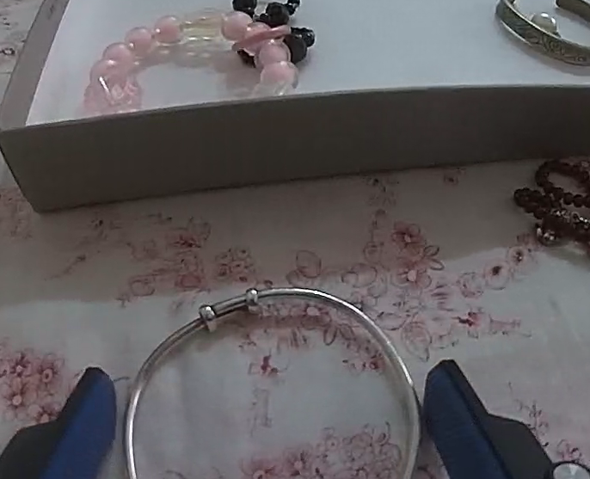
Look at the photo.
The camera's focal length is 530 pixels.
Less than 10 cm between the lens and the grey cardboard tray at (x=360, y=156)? no
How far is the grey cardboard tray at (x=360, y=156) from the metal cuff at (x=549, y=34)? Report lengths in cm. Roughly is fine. roughly 13 cm
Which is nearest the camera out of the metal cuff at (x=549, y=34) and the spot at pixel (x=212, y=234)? the spot at pixel (x=212, y=234)
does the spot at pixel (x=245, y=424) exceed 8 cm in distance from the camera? yes
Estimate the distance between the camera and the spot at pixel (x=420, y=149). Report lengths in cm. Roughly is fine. roughly 16 cm
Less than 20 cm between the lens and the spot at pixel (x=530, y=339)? yes
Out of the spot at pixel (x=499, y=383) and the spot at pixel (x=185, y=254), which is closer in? the spot at pixel (x=499, y=383)
